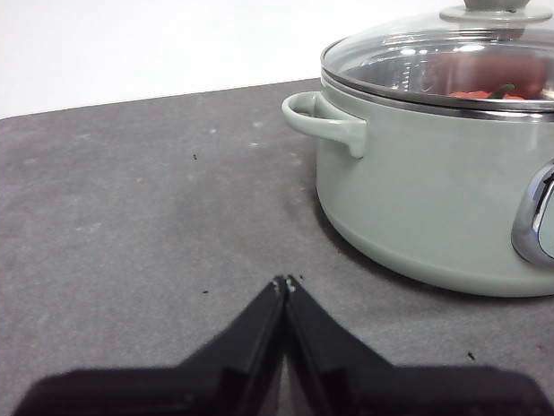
Query: How distant is the table at (125, 215) from point (548, 332)? Reply in plain English.
Result: Point (548, 332) and the table at (125, 215) sit about 36.3 centimetres from each other.
Query: Work out which of point (184, 266) and point (240, 173) is closer to the camera. Reply in plain English.
Result: Looking at point (184, 266) and point (240, 173), what sits nearer the lens is point (184, 266).
Query: What's the length of the vector from point (264, 47) to point (92, 371)? Reply in plain English.
Result: The Euclidean distance from point (264, 47) to point (92, 371) measures 76.9 centimetres.
Query: distance from camera to the table at (125, 215)? Reply in plain English.
Result: From where the picture was taken, the table at (125, 215) is about 40.9 centimetres away.
Query: Point (264, 47) vs point (397, 298), which is nearer the lens? Reply in plain English.
Result: Between point (264, 47) and point (397, 298), the one closer to the camera is point (397, 298).
Query: closest to cam between point (548, 332) and point (116, 116)? Reply in plain English.
Result: Checking point (548, 332) against point (116, 116), the one with less depth is point (548, 332).
Query: In this picture, how far from the camera is point (92, 371)? Reply in plain English.
Result: Judging by eye, point (92, 371) is 5.8 centimetres from the camera.
Query: how far away is point (240, 173) from point (116, 116)
Reply in plain English.
Result: The Euclidean distance from point (116, 116) to point (240, 173) measures 33.0 centimetres.
